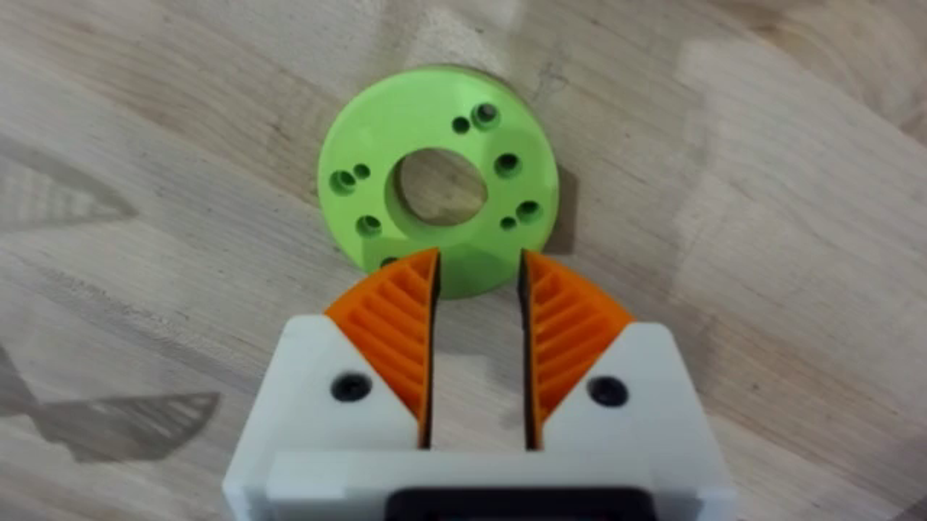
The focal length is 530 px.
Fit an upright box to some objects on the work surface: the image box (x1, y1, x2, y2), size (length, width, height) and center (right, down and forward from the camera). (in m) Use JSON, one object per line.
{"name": "green plastic ring", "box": [319, 67, 559, 298], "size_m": [0.087, 0.083, 0.020], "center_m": [-0.008, -0.031, 0.201]}

